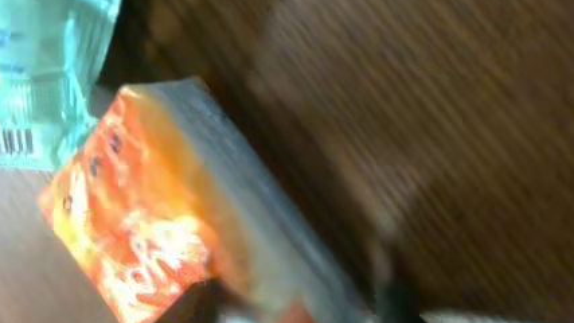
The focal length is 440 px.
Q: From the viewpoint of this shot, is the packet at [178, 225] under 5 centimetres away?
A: No
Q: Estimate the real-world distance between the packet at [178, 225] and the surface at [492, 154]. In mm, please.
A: ~64 millimetres
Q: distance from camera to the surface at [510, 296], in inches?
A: ~3.5 inches
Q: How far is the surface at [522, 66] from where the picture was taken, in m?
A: ~0.077 metres
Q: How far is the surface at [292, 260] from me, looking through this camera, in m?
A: ~0.094 metres
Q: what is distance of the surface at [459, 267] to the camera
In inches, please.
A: ~3.7 inches
